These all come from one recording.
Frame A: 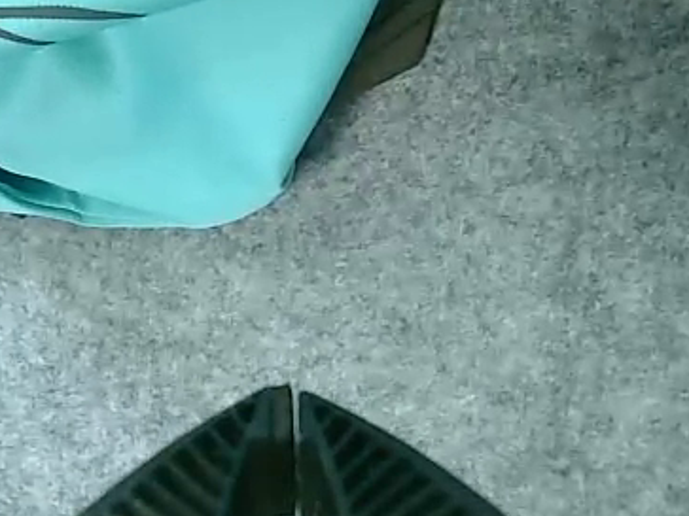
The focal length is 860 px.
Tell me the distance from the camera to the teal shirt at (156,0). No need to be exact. about 19 centimetres
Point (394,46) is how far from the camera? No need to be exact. about 23 centimetres
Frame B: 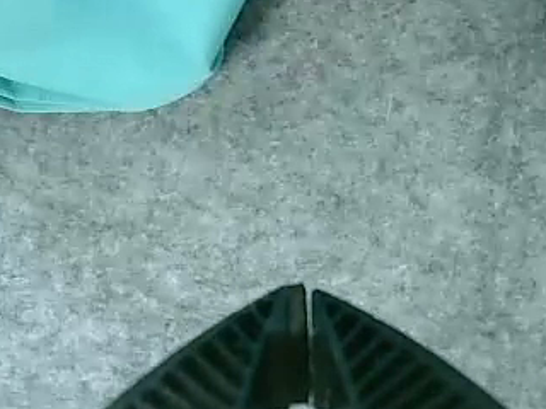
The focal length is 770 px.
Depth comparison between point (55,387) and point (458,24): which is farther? point (55,387)
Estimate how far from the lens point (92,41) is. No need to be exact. about 21 centimetres
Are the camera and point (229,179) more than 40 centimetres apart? no
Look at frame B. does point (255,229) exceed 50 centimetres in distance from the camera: no
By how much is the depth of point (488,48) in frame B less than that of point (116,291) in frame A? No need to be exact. 7 centimetres
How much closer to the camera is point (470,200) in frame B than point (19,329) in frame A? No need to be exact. 7 centimetres
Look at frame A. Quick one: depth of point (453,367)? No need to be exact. about 24 centimetres
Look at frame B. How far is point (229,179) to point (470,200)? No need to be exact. about 7 centimetres
